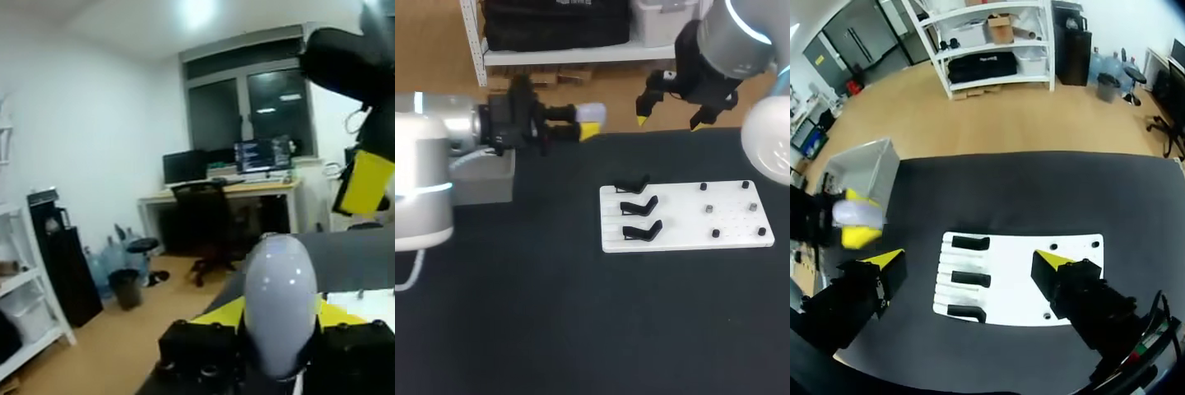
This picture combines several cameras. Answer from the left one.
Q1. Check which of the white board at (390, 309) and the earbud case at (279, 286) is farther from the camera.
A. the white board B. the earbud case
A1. A

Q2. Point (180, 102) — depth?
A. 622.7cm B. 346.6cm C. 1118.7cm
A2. B

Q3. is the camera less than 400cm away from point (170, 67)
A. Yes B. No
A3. A

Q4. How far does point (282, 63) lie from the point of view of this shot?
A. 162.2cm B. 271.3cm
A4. B

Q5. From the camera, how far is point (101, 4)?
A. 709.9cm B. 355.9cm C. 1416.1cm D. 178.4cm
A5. D

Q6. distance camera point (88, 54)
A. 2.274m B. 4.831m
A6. A

